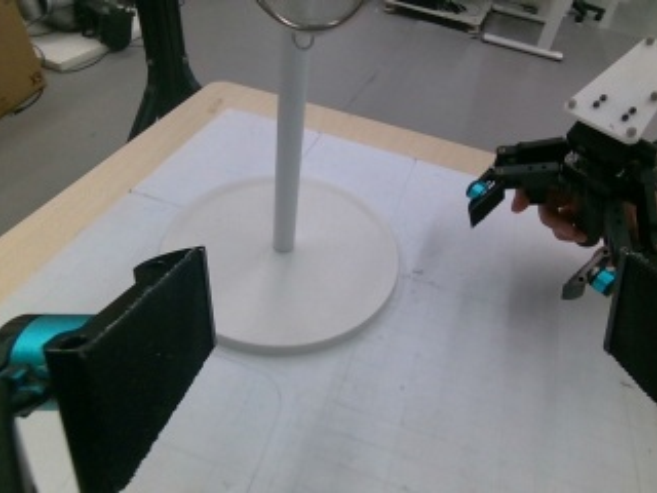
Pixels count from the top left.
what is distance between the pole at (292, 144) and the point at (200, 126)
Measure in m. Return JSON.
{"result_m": 0.31}
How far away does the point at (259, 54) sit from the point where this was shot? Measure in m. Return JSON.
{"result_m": 2.19}
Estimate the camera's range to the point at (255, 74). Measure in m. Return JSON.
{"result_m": 2.02}
